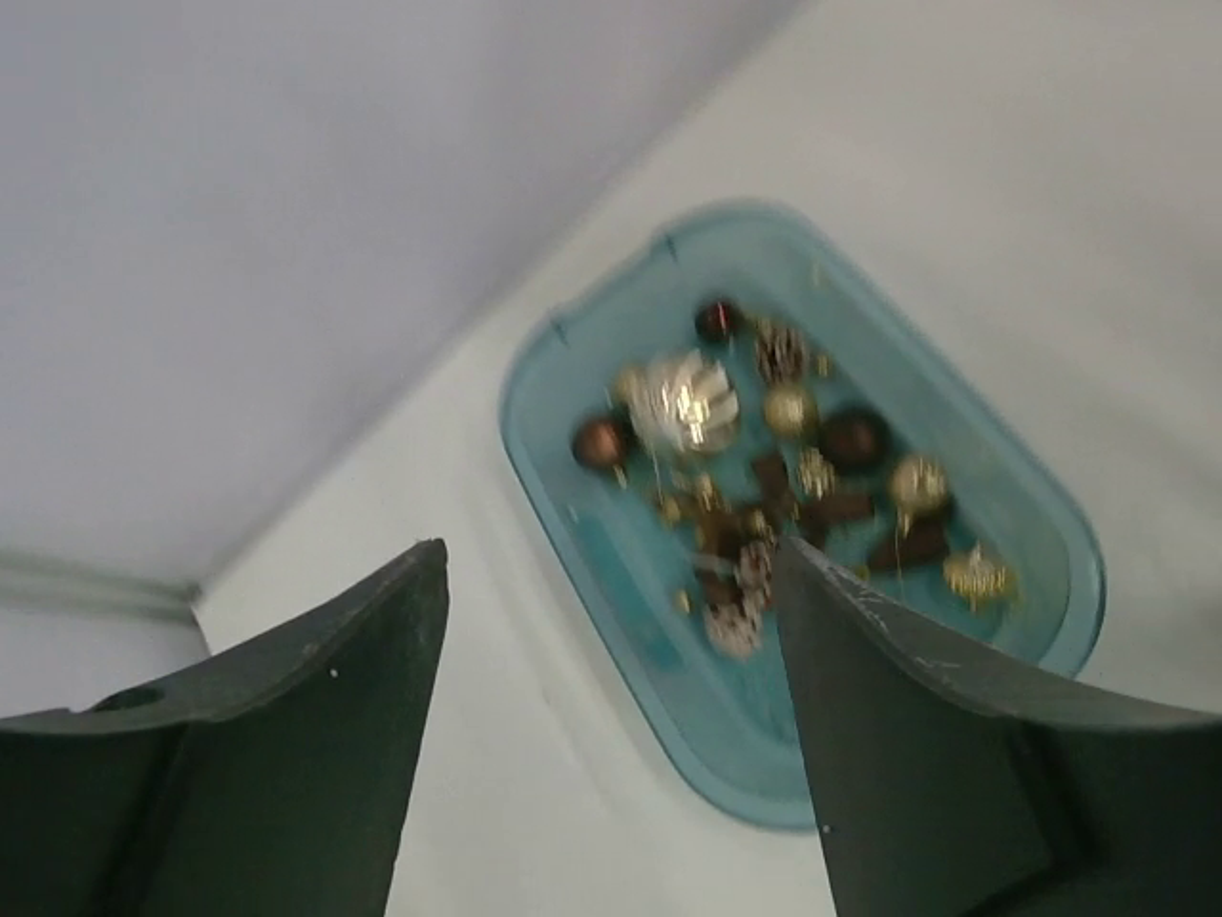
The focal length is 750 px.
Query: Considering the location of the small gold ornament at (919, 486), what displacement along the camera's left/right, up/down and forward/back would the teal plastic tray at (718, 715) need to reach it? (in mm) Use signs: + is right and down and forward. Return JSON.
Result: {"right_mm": 119, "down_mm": -147, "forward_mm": -23}
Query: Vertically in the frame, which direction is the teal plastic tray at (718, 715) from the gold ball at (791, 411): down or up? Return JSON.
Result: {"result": "down"}
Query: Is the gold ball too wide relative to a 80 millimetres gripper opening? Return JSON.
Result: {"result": false}
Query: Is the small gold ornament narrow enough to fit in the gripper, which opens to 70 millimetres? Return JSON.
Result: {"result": true}
